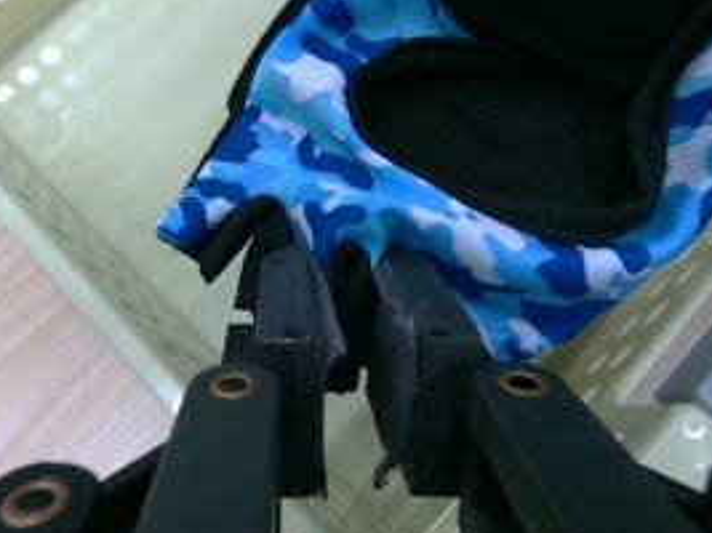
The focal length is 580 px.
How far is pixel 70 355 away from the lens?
0.198m

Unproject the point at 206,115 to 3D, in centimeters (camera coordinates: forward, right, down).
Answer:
(22.8, -6.1, -6.1)

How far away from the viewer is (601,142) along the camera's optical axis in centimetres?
12.0

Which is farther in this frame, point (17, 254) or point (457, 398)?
point (17, 254)

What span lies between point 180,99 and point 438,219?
0.172 m

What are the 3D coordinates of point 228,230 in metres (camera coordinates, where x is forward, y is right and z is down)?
(0.095, -0.021, -0.006)

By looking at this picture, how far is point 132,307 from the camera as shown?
138 millimetres

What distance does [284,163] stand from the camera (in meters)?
0.098

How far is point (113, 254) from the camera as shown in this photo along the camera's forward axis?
0.676 ft

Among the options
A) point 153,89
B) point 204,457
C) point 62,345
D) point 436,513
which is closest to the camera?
point 204,457

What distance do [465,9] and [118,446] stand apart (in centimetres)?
16.6

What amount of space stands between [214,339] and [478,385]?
14.3cm

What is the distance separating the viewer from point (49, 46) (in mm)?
244

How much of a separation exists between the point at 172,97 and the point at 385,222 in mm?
171

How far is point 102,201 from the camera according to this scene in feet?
0.712

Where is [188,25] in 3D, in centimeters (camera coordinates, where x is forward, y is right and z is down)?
(24.4, -7.4, -10.6)

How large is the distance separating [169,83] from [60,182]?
6.1cm

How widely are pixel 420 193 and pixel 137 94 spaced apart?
0.182 metres

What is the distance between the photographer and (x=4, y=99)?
23.5 cm

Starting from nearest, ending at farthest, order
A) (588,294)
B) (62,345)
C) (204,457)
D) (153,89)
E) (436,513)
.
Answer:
(204,457) → (588,294) → (436,513) → (62,345) → (153,89)

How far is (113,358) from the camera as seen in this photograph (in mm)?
197

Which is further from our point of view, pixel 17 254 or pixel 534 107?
pixel 17 254
